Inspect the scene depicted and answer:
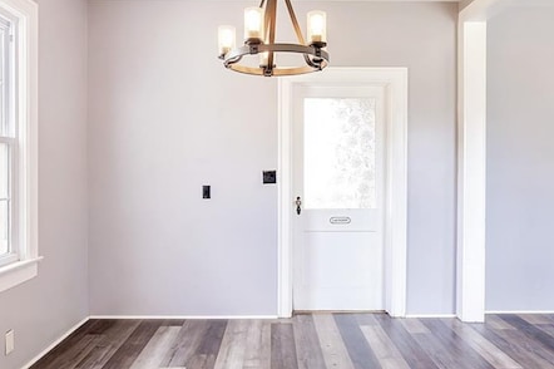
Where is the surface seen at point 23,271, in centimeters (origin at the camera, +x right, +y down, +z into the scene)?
(-159, 55, 256)

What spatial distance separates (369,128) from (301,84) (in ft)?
2.39

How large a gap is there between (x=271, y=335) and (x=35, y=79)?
8.14ft

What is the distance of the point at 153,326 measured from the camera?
11.0 ft

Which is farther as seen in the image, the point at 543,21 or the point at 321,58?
the point at 543,21

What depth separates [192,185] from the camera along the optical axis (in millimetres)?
3473

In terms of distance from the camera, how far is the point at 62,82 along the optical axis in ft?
9.92

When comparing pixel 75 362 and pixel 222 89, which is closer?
pixel 75 362

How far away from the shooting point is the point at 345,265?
368cm

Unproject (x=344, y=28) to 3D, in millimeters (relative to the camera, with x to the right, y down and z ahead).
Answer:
(577, -1342, 3412)

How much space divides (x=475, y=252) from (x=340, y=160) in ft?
4.49

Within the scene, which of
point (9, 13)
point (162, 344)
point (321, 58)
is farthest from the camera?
point (162, 344)

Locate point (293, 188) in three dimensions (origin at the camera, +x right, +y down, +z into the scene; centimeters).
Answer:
(15, 4, 361)

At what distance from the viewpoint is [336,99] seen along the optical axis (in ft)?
11.8

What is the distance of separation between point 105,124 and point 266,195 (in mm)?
1496

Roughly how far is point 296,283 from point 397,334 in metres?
0.96

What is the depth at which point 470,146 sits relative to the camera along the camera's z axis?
331cm

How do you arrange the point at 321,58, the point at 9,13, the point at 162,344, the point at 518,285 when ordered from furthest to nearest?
the point at 518,285 > the point at 162,344 > the point at 9,13 > the point at 321,58

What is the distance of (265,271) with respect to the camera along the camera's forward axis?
3514 mm

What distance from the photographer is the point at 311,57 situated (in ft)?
6.49

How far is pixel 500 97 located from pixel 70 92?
360 cm

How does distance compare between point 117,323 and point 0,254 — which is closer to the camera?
point 0,254

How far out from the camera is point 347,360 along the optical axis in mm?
2736
